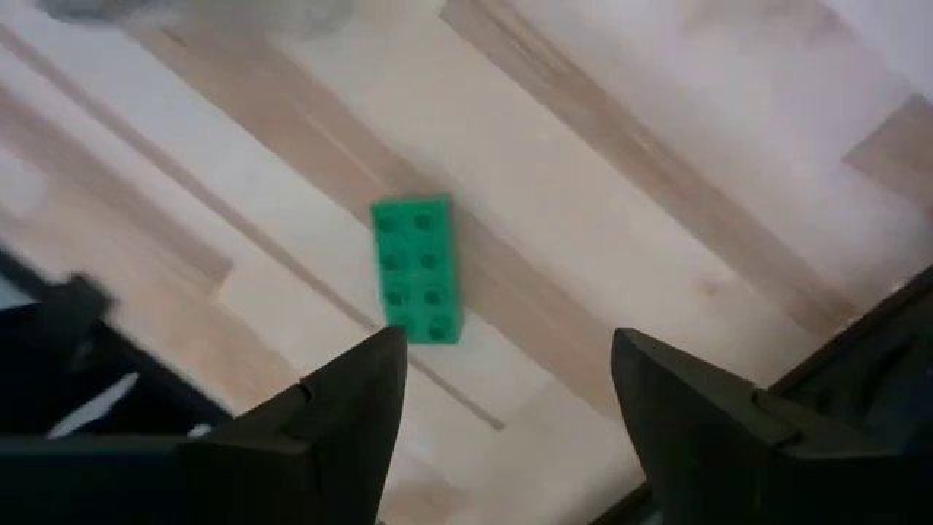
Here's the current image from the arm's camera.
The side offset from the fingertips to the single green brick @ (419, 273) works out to 3.2 cm to the left.
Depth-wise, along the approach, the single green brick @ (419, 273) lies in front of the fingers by 9.4 cm.
